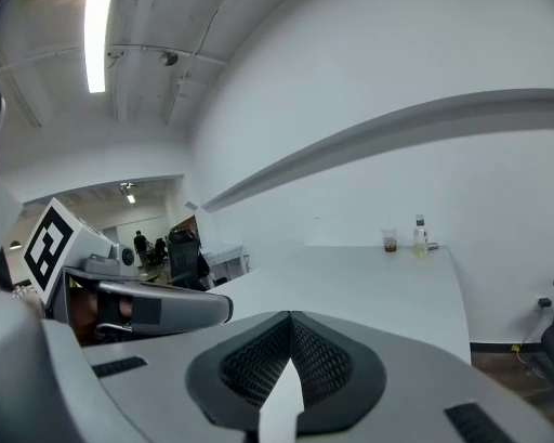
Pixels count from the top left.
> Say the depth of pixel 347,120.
82.1 cm or so.
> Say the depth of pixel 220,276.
276.4 cm or so.
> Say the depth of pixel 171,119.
244.0 cm or so.
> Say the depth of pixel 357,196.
100.7 cm or so.
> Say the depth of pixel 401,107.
59.3 cm or so.
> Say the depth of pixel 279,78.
111.7 cm or so.
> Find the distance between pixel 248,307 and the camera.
Roughly 57.4 cm from the viewpoint.
